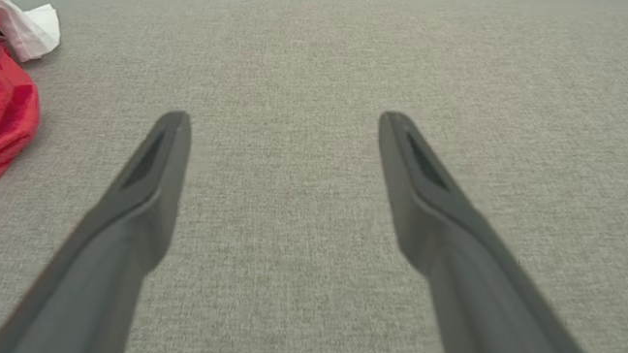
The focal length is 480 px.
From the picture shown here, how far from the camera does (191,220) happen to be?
225mm

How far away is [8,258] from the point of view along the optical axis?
0.207 meters

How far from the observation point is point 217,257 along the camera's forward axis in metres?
0.213

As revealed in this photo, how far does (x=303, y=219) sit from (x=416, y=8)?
26.5 cm

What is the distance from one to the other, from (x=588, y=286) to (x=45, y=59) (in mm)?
352

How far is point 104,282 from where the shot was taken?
2.70 inches

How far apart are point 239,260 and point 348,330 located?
54 mm

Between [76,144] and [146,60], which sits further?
[146,60]

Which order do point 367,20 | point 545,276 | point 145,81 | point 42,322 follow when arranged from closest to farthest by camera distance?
1. point 42,322
2. point 545,276
3. point 145,81
4. point 367,20

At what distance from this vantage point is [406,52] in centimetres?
33.7

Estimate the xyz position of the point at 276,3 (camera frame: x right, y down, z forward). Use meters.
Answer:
(-0.033, -0.156, 0.411)

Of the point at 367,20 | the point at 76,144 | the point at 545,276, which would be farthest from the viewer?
the point at 367,20

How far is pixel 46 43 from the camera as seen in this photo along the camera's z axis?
0.307 metres

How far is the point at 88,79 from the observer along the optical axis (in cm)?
30.4

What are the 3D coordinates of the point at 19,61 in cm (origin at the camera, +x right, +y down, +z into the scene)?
(-20.8, -8.0, 30.9)

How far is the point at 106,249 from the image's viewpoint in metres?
0.071

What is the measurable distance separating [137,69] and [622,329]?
0.976 ft

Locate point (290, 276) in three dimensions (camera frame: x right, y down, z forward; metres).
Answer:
(-0.010, 0.042, 0.209)

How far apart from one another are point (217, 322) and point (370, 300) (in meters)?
0.062

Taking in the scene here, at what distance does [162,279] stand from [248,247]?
0.039m

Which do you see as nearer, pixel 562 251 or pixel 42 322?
pixel 42 322

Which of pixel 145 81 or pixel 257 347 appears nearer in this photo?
pixel 257 347

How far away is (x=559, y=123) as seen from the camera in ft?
0.924
